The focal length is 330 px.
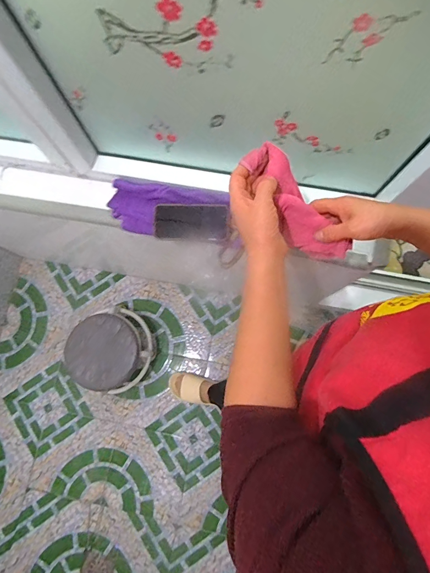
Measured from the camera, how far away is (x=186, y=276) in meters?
1.43

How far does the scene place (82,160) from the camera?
0.72m

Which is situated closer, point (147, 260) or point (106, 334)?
point (106, 334)

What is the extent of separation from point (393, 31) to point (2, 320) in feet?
4.97

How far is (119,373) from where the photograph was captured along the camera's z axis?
3.755 ft

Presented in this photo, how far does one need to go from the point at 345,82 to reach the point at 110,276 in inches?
45.55

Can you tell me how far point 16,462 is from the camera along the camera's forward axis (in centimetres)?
127.6

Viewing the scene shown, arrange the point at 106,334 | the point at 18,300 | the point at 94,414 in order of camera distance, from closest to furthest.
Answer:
the point at 106,334
the point at 94,414
the point at 18,300

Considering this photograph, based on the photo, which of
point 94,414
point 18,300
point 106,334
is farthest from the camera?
point 18,300

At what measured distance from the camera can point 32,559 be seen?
3.888 ft

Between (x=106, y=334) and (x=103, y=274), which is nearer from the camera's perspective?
(x=106, y=334)

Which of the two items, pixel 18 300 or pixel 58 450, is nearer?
pixel 58 450

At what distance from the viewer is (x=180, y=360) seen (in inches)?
53.41

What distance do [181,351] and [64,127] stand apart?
94.6 cm

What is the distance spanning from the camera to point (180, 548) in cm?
116.6

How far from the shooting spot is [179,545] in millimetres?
1171

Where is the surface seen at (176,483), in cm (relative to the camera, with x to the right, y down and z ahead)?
(-14.4, 73.9, 124.6)

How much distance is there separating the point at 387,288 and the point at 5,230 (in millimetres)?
1494

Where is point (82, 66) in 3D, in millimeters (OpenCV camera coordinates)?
(-205, -341, 513)

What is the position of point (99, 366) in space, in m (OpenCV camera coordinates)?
(-0.395, 0.274, 1.135)

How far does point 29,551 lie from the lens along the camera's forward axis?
119.2 cm

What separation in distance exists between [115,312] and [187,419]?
51.0 cm

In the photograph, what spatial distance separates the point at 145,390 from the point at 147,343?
0.20m
